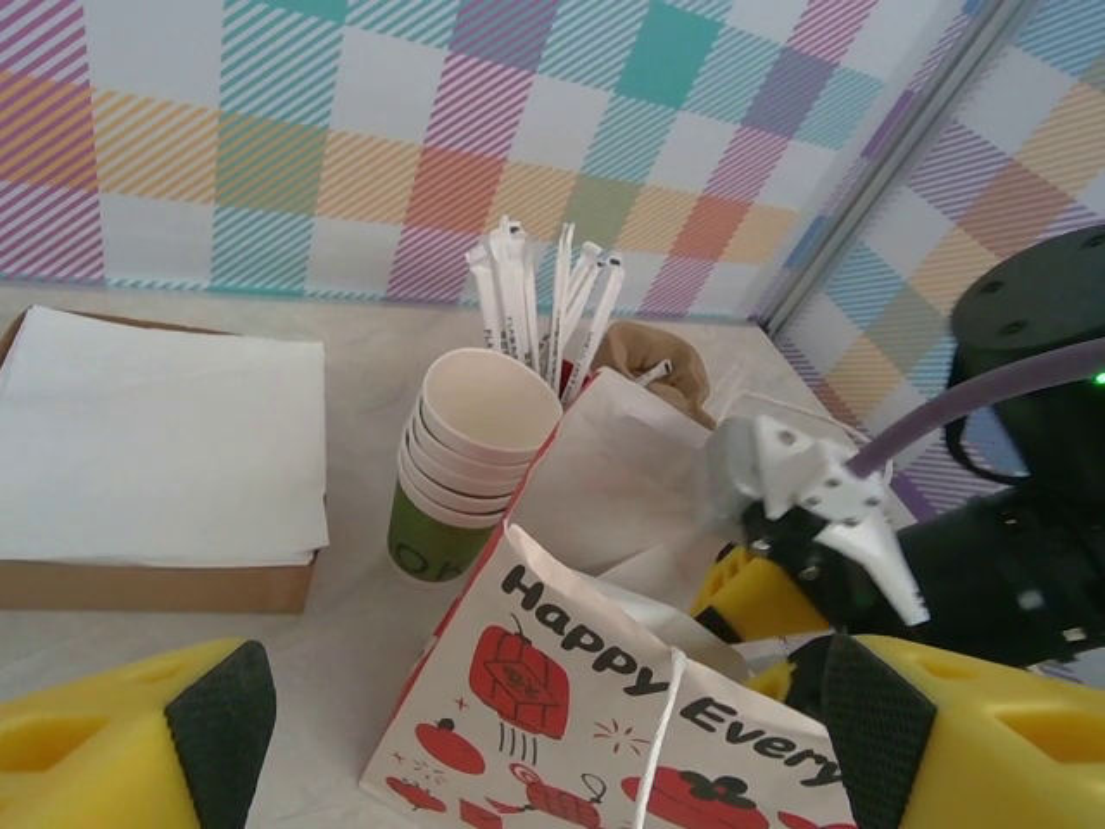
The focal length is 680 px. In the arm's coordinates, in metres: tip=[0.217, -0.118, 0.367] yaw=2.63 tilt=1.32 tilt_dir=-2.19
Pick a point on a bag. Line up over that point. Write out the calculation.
Bag: pixel (549, 698)
Spot straight below the gripper: below the image
Error right in the image ≈ 0.061 m
Error up in the image ≈ 0.075 m
Image right, in the arm's axes = (cos(yaw), sin(yaw)) = (cos(2.63), sin(2.63)) = (-0.872, 0.490)
Image up, in the arm's axes = (-sin(yaw), cos(yaw)) = (-0.490, -0.872)
Move = error right × image right + error up × image up = 0.061 × (-0.872, 0.490) + 0.075 × (-0.490, -0.872) = (-0.090, -0.036) m
Target = tip + move = (0.217, -0.118) + (-0.090, -0.036) = (0.127, -0.154) m
Length of the move = √((-0.090)² + (-0.036)²) = 0.097 m
Lined up to begin with (within 0.02 m)? 0.097 ≥ 0.02, so no
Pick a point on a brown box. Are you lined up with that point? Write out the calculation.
Brown box: pixel (31, 586)
Spot straight below the gripper: below the image
Error right in the image ≈ -0.184 m
Error up in the image ≈ 0.174 m
Image right, in the arm's axes = (cos(yaw), sin(yaw)) = (cos(2.63), sin(2.63)) = (-0.872, 0.490)
Image up, in the arm's axes = (-sin(yaw), cos(yaw)) = (-0.490, -0.872)
Move = error right × image right + error up × image up = -0.184 × (-0.872, 0.490) + 0.174 × (-0.490, -0.872) = (0.075, -0.242) m
Target = tip + move = (0.217, -0.118) + (0.075, -0.242) = (0.292, -0.360) m
Length of the move = √(0.075² + (-0.242)²) = 0.253 m
Lined up (within 0.02 m)? 0.253 ≥ 0.02, so no
